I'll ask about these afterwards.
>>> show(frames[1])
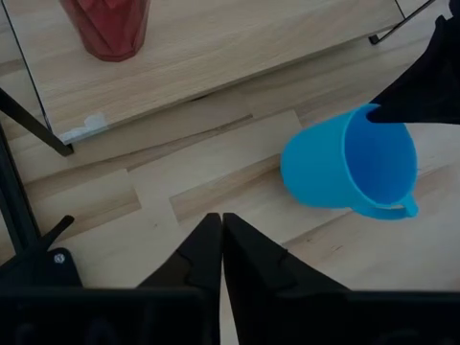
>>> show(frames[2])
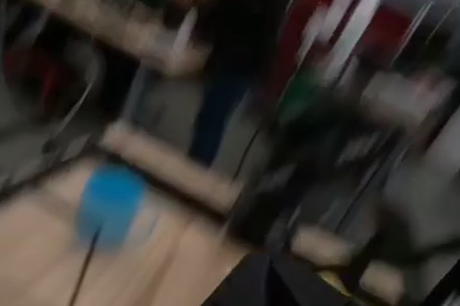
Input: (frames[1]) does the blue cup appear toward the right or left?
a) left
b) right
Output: b
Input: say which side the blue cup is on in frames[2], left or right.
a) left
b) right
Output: a
